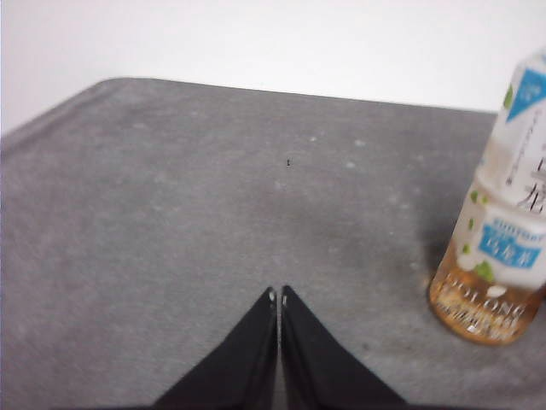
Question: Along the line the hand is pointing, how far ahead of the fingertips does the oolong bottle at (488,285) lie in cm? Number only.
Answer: 10.6

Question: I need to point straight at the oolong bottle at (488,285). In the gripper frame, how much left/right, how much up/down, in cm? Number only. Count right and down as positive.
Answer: [13.0, 6.1]

